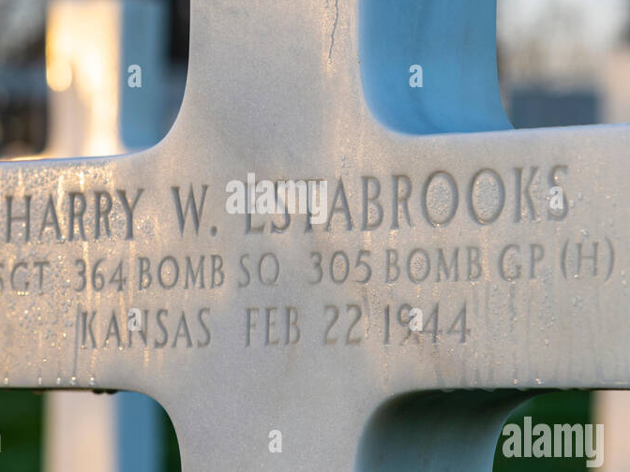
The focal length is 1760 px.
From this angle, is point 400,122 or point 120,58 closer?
point 400,122

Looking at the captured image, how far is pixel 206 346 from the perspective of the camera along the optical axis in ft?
7.95

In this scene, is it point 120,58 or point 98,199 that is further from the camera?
point 120,58

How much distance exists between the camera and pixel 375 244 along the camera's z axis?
2.21 m

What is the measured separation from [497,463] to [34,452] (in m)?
2.34

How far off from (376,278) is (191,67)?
48 cm

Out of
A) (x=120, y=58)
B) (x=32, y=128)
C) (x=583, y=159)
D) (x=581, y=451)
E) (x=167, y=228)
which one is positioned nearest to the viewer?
(x=583, y=159)

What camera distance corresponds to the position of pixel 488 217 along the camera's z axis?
2.12 m

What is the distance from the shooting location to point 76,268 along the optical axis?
8.42 ft

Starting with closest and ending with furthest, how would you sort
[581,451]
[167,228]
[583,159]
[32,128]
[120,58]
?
[583,159] → [167,228] → [120,58] → [581,451] → [32,128]

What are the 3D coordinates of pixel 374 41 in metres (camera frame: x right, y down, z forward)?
(0.08, -0.25, 2.31)

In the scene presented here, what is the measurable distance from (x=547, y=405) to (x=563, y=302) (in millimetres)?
8808

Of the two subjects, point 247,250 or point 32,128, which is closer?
point 247,250

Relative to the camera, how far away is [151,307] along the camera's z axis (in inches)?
98.2

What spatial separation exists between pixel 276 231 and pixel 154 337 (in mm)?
275

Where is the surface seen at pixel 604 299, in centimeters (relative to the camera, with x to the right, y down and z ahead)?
(32, 7, 199)

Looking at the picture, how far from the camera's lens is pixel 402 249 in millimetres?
2184

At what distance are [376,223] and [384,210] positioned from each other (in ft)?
0.07

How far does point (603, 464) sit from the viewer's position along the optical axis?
7.46 m

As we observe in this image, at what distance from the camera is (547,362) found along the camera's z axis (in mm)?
2049

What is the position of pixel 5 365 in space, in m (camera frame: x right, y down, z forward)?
(-0.47, 0.20, 2.64)

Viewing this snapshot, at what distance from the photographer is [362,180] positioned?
225 centimetres

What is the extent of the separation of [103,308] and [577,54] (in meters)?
17.3
